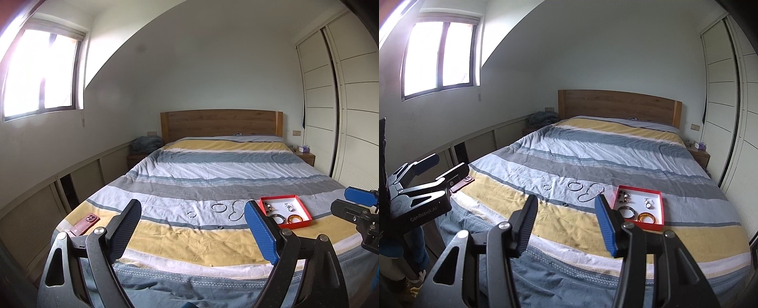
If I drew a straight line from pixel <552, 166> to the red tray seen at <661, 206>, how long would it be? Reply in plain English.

~24.9 in

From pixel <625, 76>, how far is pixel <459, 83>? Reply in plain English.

Around 84.7 in.

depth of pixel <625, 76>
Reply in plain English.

I'd estimate 66.8 in.

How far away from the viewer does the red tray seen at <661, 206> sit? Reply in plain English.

Approximately 19.1 in.

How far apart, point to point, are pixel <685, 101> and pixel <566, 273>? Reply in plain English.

Around 93.1 in, point to point.

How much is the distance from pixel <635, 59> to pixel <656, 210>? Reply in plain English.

79.9 in or so.

